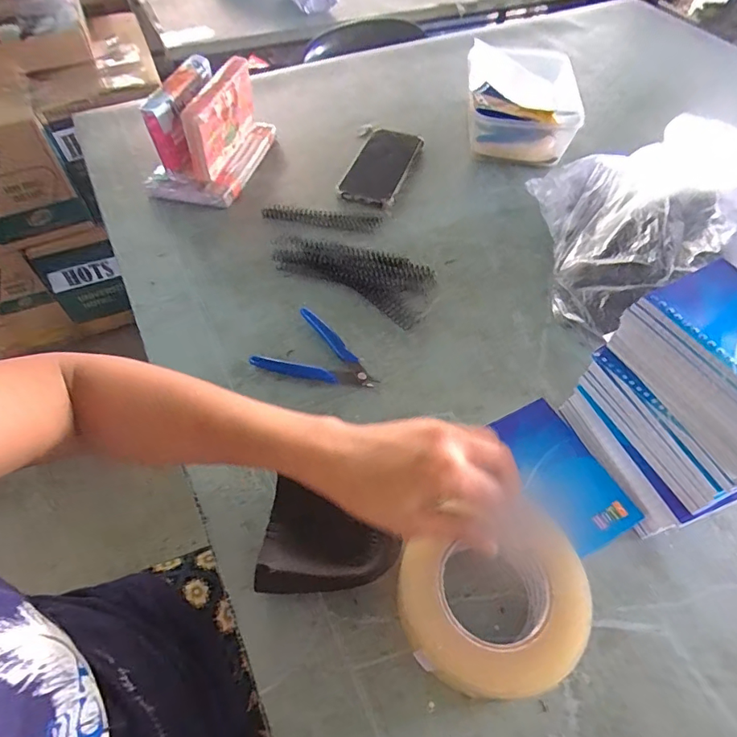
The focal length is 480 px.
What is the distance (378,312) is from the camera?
55.4 centimetres

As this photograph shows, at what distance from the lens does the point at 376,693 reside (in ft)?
1.131

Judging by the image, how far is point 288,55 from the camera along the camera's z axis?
5.635 ft

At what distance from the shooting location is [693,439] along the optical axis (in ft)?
1.103

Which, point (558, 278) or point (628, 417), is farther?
point (558, 278)

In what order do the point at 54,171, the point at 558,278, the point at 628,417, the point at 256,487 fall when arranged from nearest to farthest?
the point at 628,417 → the point at 256,487 → the point at 558,278 → the point at 54,171

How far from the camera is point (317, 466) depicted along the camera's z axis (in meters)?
0.289

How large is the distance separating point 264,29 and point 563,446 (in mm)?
1736

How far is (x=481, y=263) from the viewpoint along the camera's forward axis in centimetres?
60.8

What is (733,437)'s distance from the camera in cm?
30.9

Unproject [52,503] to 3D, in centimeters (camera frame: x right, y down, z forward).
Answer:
(-91.3, 39.0, 140.1)

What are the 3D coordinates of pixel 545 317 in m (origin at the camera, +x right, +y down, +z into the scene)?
(0.203, -0.058, 0.555)

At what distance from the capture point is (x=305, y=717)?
0.337 m

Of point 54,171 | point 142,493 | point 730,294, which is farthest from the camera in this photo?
point 142,493

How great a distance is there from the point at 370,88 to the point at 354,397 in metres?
0.697

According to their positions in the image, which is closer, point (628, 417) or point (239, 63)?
point (628, 417)

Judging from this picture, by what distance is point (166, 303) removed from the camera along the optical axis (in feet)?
1.881

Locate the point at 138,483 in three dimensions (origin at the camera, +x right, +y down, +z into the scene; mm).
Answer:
(-680, 342, 1434)

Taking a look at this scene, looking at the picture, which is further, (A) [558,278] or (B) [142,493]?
(B) [142,493]

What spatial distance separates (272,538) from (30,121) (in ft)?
4.442

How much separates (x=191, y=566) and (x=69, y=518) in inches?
43.55

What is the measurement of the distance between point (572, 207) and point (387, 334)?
0.313 meters

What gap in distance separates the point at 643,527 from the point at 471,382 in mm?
195
